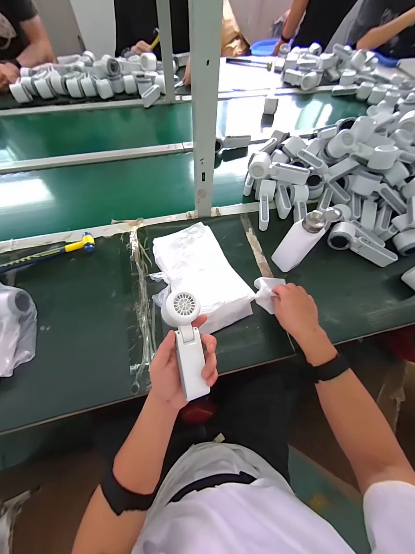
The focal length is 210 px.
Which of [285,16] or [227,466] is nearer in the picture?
[227,466]

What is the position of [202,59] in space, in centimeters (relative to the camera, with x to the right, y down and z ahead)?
(-0.8, -32.7, 31.4)

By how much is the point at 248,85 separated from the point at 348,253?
3.591 feet

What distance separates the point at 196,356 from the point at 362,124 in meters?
0.782

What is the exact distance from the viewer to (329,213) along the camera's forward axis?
0.405 metres

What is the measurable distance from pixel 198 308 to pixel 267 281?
241mm

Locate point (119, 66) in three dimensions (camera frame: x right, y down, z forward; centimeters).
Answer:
(-37.0, -88.8, 88.1)

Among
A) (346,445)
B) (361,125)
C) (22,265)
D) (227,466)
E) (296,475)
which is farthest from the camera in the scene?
(296,475)

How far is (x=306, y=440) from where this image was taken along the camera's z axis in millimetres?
829

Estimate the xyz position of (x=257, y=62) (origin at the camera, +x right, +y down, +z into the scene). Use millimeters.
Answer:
(279, -1186, 1152)

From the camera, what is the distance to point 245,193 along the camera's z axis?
2.183ft

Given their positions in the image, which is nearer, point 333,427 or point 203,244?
point 333,427

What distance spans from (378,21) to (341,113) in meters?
0.722

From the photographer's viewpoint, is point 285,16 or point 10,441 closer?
point 10,441

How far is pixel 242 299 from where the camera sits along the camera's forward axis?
452 millimetres

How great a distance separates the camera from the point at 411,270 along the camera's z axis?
524mm

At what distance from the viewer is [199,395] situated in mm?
319

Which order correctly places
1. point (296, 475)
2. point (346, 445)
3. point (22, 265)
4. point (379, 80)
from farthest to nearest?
point (379, 80) > point (296, 475) > point (22, 265) > point (346, 445)

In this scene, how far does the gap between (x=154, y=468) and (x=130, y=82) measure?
4.248ft

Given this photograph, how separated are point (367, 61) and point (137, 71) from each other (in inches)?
43.93

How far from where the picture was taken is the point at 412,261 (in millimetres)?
543

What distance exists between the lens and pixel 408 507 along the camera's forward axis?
24.2 cm

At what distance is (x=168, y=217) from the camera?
61.5cm
